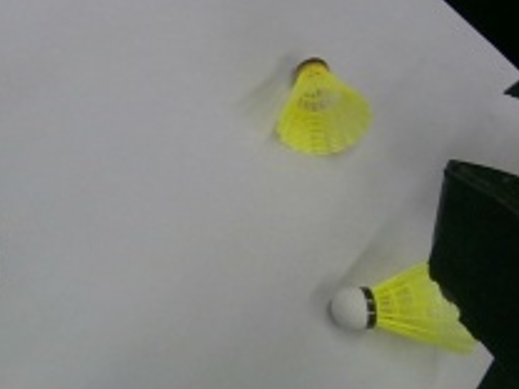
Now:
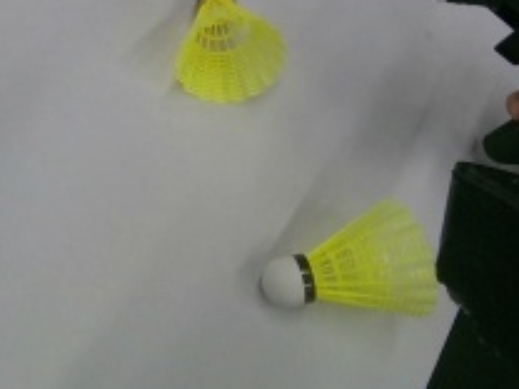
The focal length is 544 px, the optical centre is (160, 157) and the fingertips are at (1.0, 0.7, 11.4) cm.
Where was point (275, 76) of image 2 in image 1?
[357, 137]
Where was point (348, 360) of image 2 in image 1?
[396, 381]
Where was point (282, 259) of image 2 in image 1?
[350, 289]
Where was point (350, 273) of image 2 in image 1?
[407, 308]
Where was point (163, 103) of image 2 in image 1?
[259, 149]
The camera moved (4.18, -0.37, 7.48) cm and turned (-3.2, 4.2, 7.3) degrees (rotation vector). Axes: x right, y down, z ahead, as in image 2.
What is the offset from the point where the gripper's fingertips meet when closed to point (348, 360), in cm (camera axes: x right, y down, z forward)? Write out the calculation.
In image 1: (396, 381)
Lens distortion: small
Without the rotation = (396, 381) rotated by (3.2, -4.2, -7.3) degrees = (369, 313)
Shift in y = 313 - 360 = -47 px
Pixels from centre = 313 - 157 = 156 px
Depth = (focal length * move down - pixels from centre * move ahead) / shift = (544 * (-0.37) - 156 * 7.48) / (-47) = (-201.28 - 1166.88) / (-47) = -1368.16 / (-47) = 29.1 cm
Right of the camera = (x - centre x) * depth / focal length = (348 - 160) * 29.1 / 544 = 10.1 cm
Down from the camera = (y - centre y) * depth / focal length = (360 - 157) * 29.1 / 544 = 10.9 cm
Offset = (right, down, depth) - fingertips = (10.1, 10.9, 29.1) - (1.0, 0.7, 11.4) = (9.1, 10.2, 17.7) cm
Between the fingers? no
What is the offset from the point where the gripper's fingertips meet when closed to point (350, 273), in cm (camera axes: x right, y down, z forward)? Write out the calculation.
In image 1: (407, 308)
Lens distortion: small
Without the rotation = (407, 308) rotated by (3.2, -4.2, -7.3) degrees = (372, 243)
Shift in y = 243 - 273 = -30 px
Pixels from centre = 243 - 157 = 86 px
Depth = (focal length * move down - pixels from centre * move ahead) / shift = (544 * (-0.37) - 86 * 7.48) / (-30) = (-201.28 - 643.28) / (-30) = -844.56 / (-30) = 28.2 cm
Right of the camera = (x - centre x) * depth / focal length = (350 - 160) * 28.2 / 544 = 9.8 cm
Down from the camera = (y - centre y) * depth / focal length = (273 - 157) * 28.2 / 544 = 6.0 cm
Offset = (right, down, depth) - fingertips = (9.8, 6.0, 28.2) - (1.0, 0.7, 11.4) = (8.8, 5.3, 16.8) cm
Between the fingers? no
